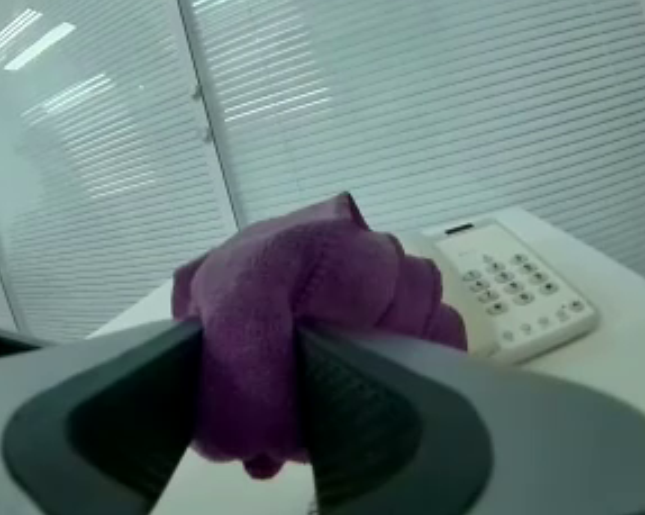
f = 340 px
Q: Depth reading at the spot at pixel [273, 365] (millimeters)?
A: Its depth is about 101 millimetres.
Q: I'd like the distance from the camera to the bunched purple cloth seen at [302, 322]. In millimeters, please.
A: I'd say 107 millimetres.
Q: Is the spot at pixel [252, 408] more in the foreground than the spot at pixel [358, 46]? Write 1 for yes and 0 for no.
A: 1
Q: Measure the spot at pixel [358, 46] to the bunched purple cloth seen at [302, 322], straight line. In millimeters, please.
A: Best guess: 709 millimetres.
